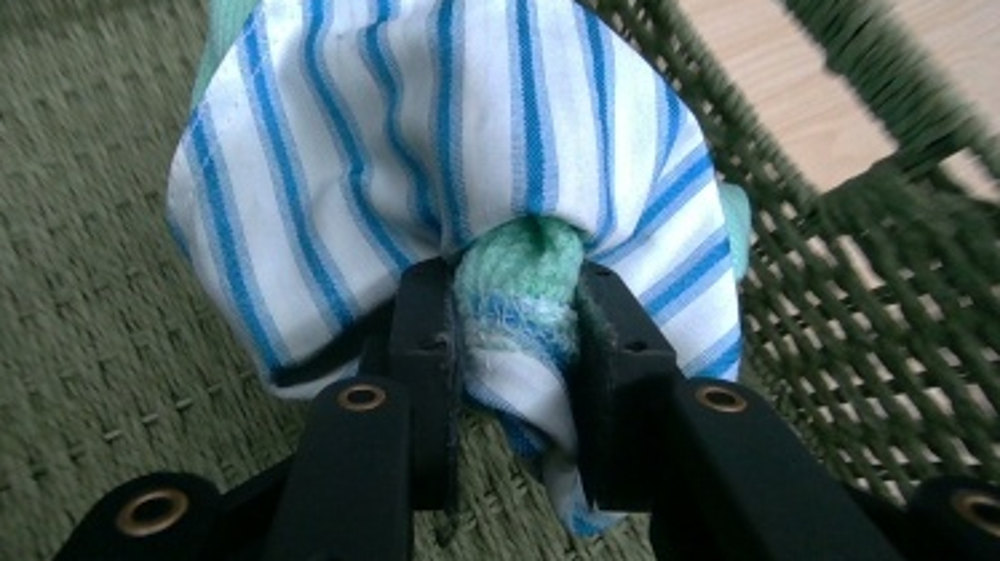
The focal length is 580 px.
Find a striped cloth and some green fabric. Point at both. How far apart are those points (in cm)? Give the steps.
Striped cloth: pixel (429, 105), depth: about 9.4 cm
Green fabric: pixel (73, 383), depth: about 18.2 cm
Gap in the image plane: about 13.2 cm
Depth gap = 18.2 - 9.4 = 8.8 cm
Total distance = sqrt(gap in the image plane^2 + depth gap^2) = sqrt(13.2^2 + 8.8^2) = 15.9 cm
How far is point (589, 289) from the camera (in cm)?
9.1
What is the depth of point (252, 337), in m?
0.104
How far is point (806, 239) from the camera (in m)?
0.181
